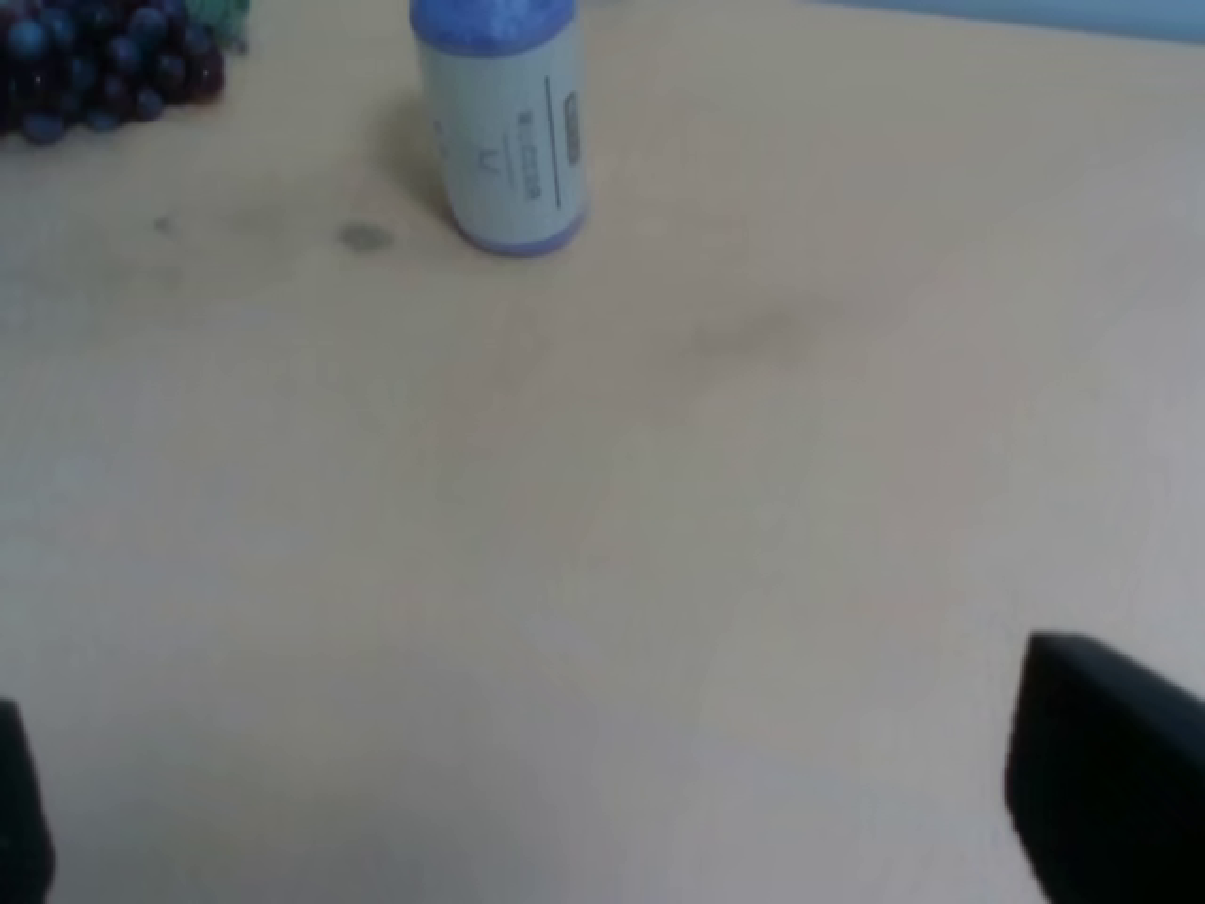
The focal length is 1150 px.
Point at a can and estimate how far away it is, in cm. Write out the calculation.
Pixel: (499, 151)
Edge pixels: (431, 130), (581, 121)
Size in the image = sqrt((581 - 431)^2 + (130 - 121)^2) = 150 px
Real size ≈ 6.0 cm
Depth = focal length * real size / size in the image = 1150 * 6.0 / 150 = 46.0 cm
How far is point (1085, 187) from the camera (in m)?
0.530
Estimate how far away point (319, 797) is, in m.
0.370
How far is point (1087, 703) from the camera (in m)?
0.106
